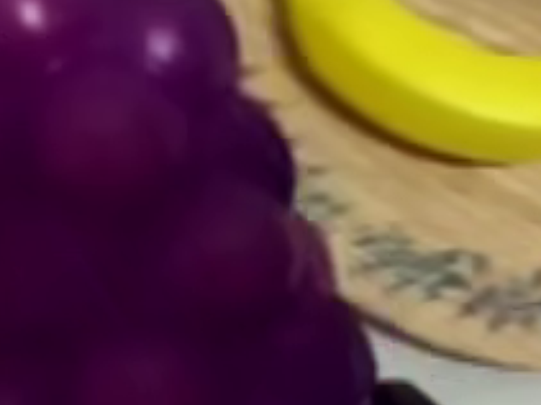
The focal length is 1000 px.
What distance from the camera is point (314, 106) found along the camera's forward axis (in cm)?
31.6

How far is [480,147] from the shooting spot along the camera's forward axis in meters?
0.31

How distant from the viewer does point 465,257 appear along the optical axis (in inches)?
12.88

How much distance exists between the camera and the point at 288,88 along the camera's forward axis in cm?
31.4

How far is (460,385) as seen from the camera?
1.091ft

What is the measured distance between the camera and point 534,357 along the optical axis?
328mm

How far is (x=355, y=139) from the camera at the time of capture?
1.049 feet
